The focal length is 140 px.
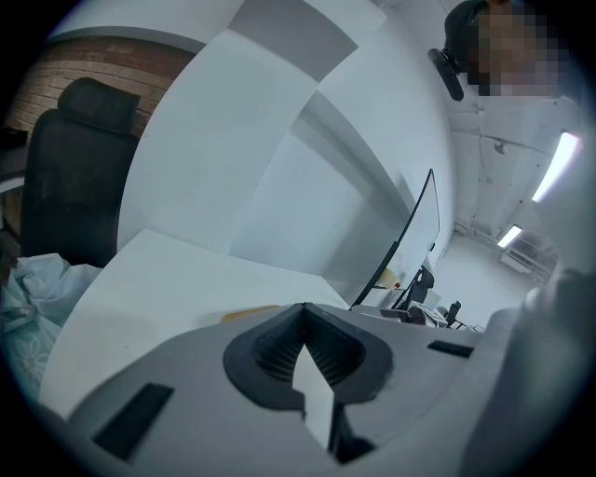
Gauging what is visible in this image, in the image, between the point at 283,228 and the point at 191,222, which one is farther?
the point at 283,228

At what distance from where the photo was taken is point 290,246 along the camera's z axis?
2.587ft

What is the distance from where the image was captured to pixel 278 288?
446mm

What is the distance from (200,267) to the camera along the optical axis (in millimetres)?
326

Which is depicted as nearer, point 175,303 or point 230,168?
point 175,303

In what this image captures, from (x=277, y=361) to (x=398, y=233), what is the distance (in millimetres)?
1639

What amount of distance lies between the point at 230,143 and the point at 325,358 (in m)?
0.495

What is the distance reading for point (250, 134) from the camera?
0.355 m

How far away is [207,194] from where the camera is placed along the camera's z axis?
0.368 metres

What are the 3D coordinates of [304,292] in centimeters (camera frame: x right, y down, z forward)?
(1.6, 21.0, 50.8)

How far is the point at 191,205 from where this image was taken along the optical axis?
35.7cm

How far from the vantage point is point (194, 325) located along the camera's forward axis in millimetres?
185

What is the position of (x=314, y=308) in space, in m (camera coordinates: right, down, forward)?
(0.011, 0.053, 0.096)

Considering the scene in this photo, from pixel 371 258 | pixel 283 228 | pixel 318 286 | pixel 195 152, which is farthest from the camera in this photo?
pixel 371 258

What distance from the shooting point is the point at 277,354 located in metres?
0.072

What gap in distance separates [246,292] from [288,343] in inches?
12.11

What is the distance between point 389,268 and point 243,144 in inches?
40.47
